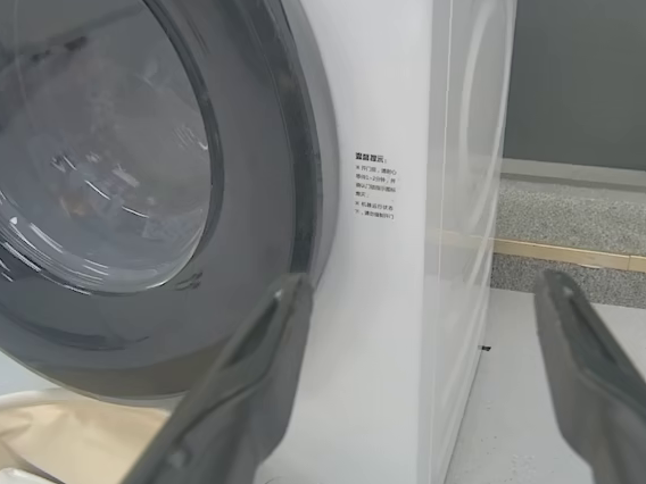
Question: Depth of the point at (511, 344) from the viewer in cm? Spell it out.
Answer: ninety-four centimetres

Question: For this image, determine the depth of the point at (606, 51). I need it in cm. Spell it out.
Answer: one hundred ten centimetres

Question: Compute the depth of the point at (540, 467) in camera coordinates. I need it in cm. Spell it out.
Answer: seventy-two centimetres

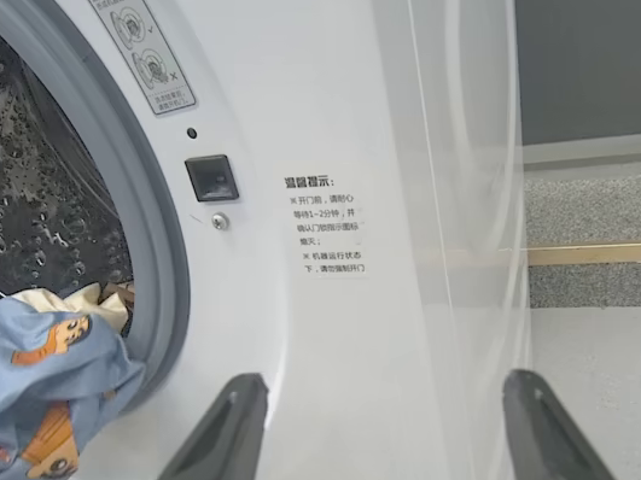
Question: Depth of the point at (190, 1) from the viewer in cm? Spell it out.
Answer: twenty-five centimetres

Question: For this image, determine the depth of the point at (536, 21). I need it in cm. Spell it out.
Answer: one hundred six centimetres

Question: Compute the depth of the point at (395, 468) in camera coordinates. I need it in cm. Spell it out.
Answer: thirty-three centimetres

